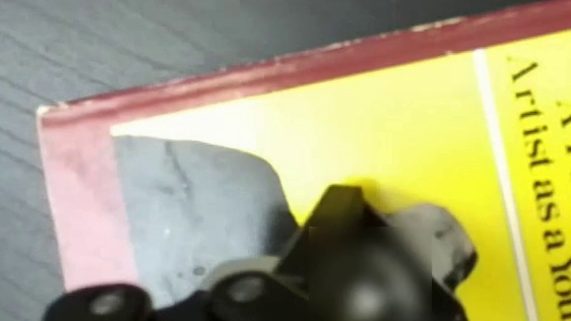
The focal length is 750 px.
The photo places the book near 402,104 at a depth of 6 in.
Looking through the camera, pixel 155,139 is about 7 in away.
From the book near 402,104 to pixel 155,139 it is 2 in.
